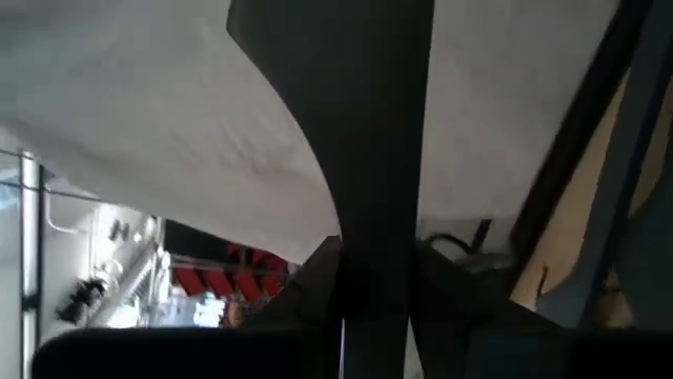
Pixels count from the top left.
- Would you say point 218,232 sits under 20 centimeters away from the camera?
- no
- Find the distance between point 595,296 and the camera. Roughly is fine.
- approximately 25 centimeters
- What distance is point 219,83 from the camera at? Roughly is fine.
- approximately 31 centimeters
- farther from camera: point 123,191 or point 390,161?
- point 123,191
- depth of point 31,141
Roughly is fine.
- approximately 31 centimeters
